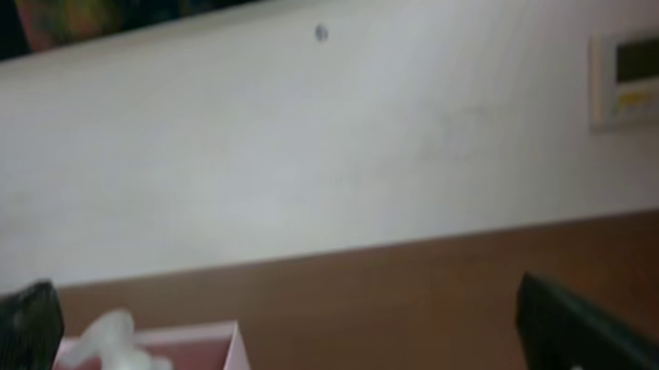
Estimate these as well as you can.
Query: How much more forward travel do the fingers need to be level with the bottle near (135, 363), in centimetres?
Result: 16
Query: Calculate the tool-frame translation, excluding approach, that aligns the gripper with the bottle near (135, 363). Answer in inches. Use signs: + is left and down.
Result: (4, 9)
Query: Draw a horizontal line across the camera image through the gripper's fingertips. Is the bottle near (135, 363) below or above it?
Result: below
